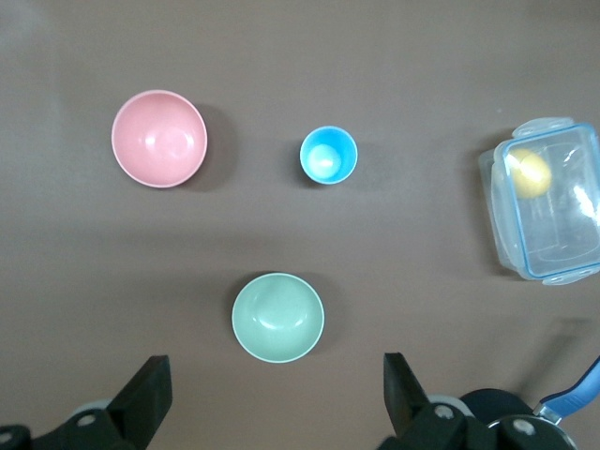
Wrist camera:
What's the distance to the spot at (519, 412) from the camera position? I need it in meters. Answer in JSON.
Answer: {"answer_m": 0.537}
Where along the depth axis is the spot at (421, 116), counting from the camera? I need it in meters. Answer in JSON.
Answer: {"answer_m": 0.559}
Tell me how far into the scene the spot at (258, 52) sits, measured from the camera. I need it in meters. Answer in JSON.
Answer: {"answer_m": 0.550}
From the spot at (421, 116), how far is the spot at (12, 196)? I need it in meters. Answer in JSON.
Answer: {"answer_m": 0.649}
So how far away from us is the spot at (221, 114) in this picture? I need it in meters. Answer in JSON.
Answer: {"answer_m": 0.556}
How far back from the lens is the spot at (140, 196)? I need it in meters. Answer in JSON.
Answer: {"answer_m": 0.564}
